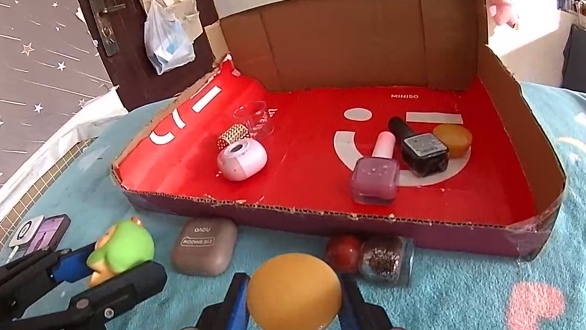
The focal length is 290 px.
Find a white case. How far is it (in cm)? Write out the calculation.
Pixel: (242, 161)
Endpoints: (219, 170), (265, 150)
Span in the image = √((265 − 219)² + (170 − 150)²) = 50 px
Physical span ≈ 4.8 cm
Depth = focal length × physical span / span in the image = 290 × 4.8 / 50 = 27.8 cm
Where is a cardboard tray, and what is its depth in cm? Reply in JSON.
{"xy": [386, 223], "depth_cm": 15.3}
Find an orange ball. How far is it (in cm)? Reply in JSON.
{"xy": [294, 296], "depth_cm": 10.5}
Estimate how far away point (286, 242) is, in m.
0.211
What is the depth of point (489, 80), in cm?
23.2
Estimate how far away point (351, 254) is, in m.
0.169
